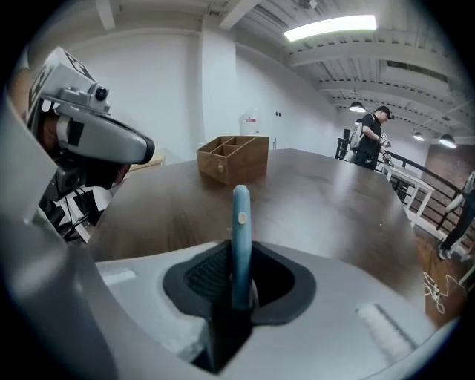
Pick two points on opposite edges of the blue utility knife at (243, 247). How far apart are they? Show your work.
Actual size ≈ 1.6 cm
Edges: (231, 247), (252, 247)
Size in pixels = 252 - 231 = 21 px
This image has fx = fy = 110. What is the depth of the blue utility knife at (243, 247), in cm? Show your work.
Distance from the camera = focal length * actual size / size in pixels = 110 * 1.6 / 21 = 8.4 cm
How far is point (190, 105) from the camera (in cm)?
133.4
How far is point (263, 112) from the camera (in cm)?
202.1
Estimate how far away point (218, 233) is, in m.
0.14
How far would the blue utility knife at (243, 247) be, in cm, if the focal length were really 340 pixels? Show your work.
Distance from the camera = focal length * actual size / size in pixels = 340 * 1.6 / 21 = 25.9 cm
